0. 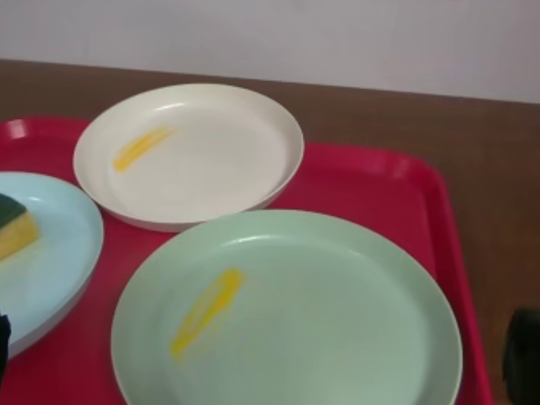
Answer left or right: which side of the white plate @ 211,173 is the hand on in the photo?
right

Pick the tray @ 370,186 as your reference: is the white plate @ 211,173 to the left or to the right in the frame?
left

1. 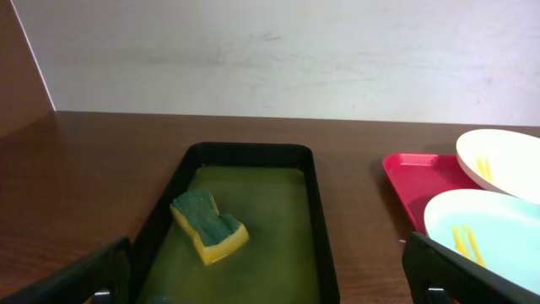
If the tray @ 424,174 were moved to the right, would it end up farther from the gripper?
yes

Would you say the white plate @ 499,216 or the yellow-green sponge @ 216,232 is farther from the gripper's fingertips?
the white plate

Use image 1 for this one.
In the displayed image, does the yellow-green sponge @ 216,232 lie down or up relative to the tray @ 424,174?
down

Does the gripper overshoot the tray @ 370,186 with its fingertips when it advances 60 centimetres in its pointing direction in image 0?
yes

